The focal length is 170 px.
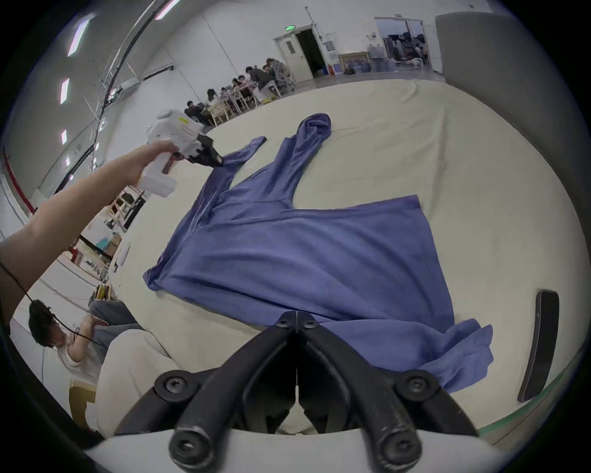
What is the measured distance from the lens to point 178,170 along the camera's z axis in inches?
35.11

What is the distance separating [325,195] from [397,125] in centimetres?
30.8

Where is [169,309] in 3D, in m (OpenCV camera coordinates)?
(-0.254, 0.147, 0.274)

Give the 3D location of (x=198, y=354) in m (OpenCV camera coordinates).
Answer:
(-0.149, 0.181, 0.203)

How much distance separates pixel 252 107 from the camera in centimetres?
413.9

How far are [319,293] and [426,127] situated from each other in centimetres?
46.7

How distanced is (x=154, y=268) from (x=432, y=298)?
1.750ft

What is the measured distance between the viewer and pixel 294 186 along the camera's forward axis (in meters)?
0.324

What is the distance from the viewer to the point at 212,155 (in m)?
0.402

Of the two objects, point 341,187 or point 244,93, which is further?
point 244,93

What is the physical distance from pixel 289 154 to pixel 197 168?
55.3 centimetres

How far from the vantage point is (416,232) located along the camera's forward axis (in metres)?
0.190

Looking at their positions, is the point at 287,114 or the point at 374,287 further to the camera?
the point at 287,114

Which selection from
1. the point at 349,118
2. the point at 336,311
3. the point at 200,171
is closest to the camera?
the point at 336,311

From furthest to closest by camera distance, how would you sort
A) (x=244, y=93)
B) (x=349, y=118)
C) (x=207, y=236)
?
(x=244, y=93) → (x=349, y=118) → (x=207, y=236)

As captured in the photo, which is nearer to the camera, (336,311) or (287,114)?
(336,311)

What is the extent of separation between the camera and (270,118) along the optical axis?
2.389 feet

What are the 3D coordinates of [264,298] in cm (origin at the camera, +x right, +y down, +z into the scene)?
(-4.1, 8.0, 21.6)

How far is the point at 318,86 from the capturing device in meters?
3.435

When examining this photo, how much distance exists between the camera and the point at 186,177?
27.62 inches

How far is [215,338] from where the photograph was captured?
21.2 cm

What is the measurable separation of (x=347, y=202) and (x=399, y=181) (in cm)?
9.8

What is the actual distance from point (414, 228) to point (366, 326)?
137 mm
